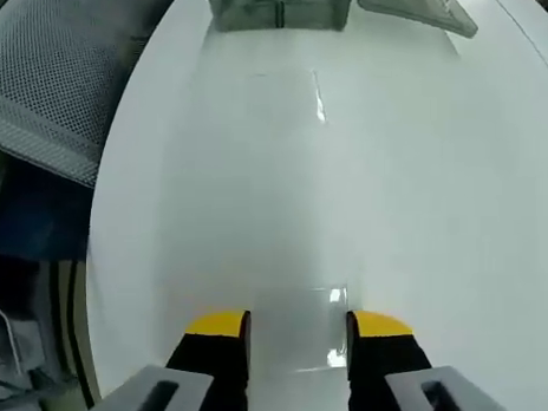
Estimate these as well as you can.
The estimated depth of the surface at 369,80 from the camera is 0.154 metres.
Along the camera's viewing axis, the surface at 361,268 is 0.124 metres out.
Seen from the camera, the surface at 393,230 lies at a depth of 0.127 metres.
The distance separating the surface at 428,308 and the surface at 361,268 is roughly 0.050 metres.
